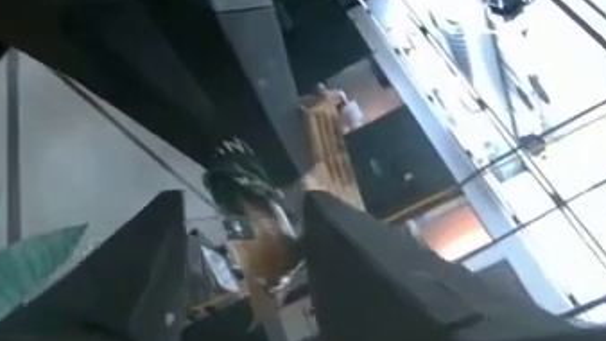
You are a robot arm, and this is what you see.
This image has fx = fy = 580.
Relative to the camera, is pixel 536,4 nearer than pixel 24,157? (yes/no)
no

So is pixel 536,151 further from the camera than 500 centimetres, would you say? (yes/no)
no

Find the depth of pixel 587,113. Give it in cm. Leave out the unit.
377

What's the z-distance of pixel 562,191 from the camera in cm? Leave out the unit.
388

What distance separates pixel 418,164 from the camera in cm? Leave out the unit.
316

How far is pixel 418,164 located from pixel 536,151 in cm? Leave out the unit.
115

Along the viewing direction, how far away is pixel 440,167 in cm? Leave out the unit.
312

